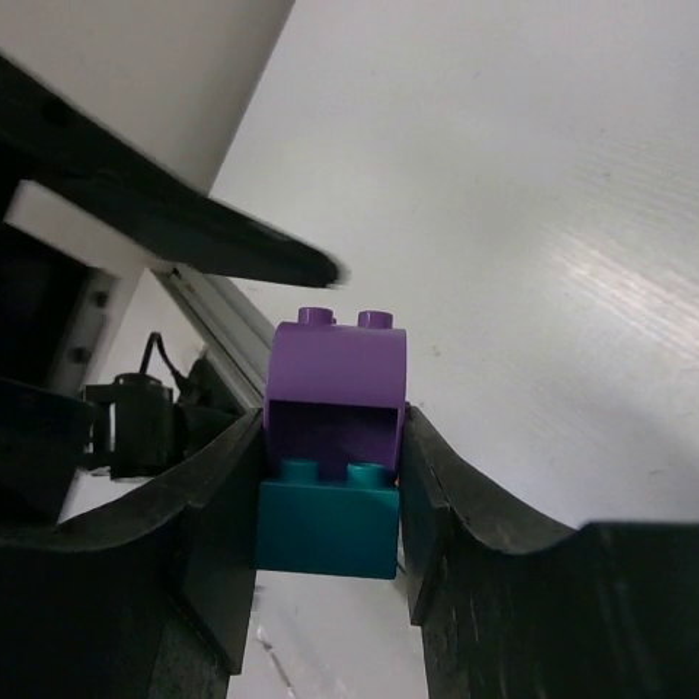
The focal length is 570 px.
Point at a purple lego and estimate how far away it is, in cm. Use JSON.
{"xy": [337, 377], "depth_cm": 13.1}
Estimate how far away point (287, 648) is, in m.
0.475
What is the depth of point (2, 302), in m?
0.162
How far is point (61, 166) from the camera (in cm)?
13.8
